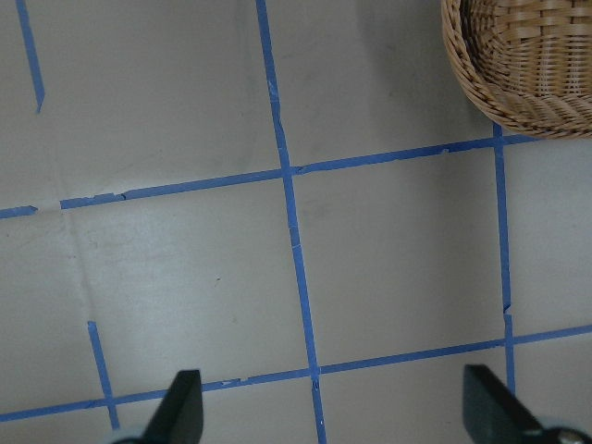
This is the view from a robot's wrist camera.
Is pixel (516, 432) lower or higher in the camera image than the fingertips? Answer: Lower.
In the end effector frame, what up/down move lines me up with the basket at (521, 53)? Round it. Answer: Up 20 centimetres.
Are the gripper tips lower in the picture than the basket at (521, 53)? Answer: Yes.
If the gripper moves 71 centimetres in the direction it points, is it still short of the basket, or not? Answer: No.
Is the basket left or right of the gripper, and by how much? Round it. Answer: Right 22 centimetres.
